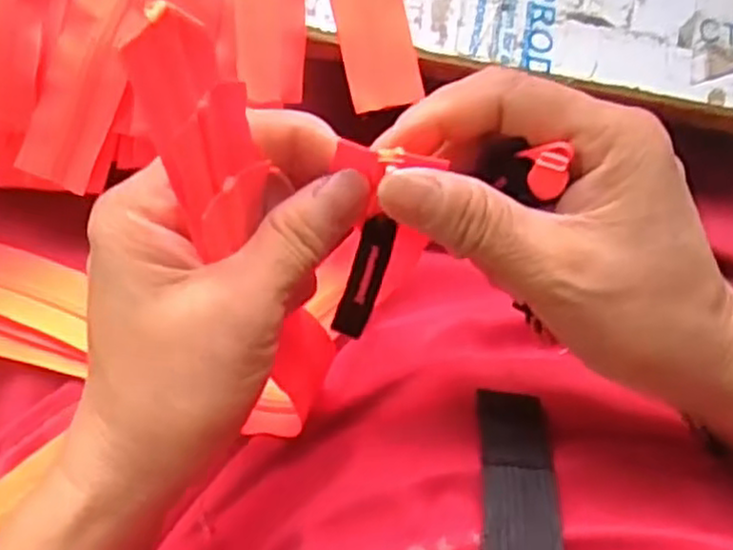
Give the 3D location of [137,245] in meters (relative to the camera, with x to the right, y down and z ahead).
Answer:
(-0.065, -0.008, 0.210)

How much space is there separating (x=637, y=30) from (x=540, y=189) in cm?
19.6

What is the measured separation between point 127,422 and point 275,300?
53mm

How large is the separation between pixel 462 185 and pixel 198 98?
0.078m

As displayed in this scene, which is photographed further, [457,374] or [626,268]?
[457,374]

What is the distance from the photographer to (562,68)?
358 millimetres

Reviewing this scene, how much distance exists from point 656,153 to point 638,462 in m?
0.116

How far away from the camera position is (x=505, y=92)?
21.5cm

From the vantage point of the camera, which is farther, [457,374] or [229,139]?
[457,374]

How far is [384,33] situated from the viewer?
34.2 cm

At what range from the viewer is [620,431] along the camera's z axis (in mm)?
274

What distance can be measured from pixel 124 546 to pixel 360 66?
0.226 meters

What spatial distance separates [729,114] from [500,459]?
0.751ft

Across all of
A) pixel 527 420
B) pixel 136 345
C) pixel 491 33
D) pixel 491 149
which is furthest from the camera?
pixel 491 33

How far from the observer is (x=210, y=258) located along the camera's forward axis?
217 mm

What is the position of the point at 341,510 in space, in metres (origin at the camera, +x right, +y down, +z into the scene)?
(-0.009, 0.080, 0.250)

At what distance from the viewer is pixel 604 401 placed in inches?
11.19

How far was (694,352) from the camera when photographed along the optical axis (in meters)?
0.216

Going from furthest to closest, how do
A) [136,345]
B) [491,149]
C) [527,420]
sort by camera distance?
[527,420]
[491,149]
[136,345]

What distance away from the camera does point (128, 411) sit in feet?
0.672

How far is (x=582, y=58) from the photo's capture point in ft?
1.180

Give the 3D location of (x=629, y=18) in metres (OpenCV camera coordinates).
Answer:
(0.132, -0.129, 0.368)

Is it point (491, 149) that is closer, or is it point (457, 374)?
point (491, 149)
